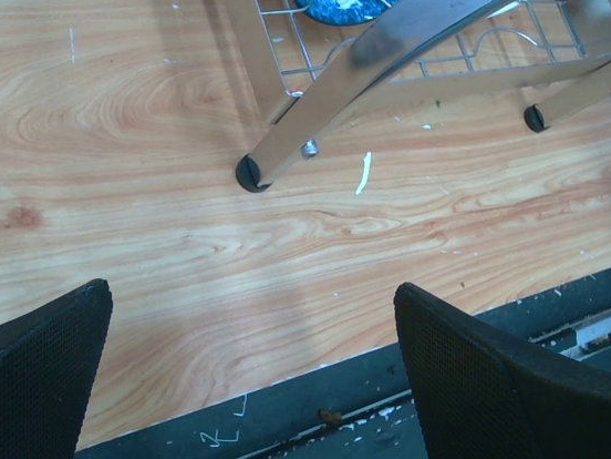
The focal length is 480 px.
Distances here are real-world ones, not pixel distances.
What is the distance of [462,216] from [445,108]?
8.5cm

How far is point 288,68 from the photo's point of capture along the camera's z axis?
1.051ft

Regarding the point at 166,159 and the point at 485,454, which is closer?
the point at 485,454

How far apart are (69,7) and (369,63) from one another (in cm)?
18.9

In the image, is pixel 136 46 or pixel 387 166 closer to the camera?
pixel 136 46

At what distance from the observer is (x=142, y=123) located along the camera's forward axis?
26.3 centimetres

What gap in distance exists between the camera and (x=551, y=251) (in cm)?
38.7

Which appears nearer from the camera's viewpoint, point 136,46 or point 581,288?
point 136,46

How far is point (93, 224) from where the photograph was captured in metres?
0.238

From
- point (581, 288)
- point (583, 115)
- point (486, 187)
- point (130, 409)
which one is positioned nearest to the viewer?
point (130, 409)

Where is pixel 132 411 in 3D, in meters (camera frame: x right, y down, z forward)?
(-0.085, 0.089, 0.225)

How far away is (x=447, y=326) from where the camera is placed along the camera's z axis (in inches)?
4.51

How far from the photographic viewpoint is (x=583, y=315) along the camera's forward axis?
0.414 meters

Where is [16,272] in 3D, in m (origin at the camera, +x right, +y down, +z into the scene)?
(-0.140, 0.021, 0.216)

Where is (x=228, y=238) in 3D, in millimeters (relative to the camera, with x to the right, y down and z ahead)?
(-44, 5, 270)

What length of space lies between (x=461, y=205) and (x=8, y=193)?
0.955ft

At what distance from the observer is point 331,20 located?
292 millimetres

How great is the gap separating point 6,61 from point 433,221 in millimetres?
280

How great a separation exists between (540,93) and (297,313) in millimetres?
304

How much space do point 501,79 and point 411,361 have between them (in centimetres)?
22.3

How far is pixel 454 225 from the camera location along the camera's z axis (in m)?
0.349

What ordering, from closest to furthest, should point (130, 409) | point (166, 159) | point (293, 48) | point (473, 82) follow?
point (130, 409) → point (166, 159) → point (473, 82) → point (293, 48)

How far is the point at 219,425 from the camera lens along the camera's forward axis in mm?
260
